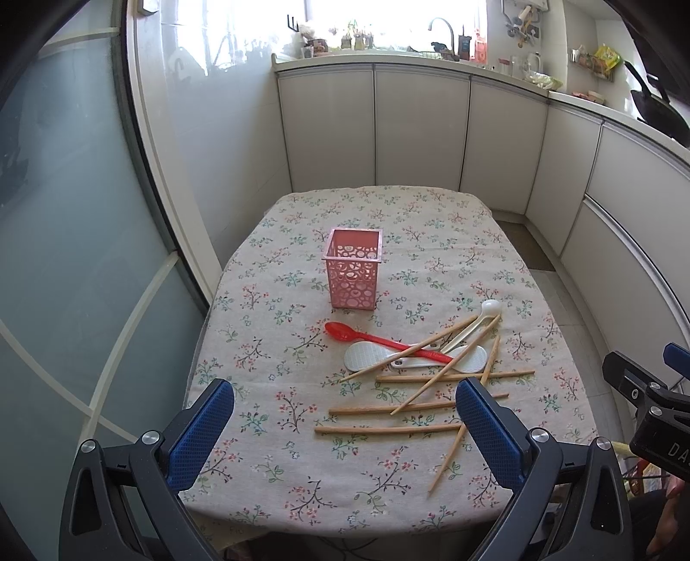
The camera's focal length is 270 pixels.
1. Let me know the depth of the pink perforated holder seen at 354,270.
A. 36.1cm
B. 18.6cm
A. 36.1cm
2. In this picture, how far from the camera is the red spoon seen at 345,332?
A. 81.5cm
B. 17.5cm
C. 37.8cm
C. 37.8cm
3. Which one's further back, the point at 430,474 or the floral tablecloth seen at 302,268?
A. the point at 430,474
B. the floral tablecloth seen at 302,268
B. the floral tablecloth seen at 302,268
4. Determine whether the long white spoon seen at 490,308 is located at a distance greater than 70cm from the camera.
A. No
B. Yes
A. No
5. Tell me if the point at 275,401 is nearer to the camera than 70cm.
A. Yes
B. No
A. Yes
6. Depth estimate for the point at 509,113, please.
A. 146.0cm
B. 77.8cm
B. 77.8cm
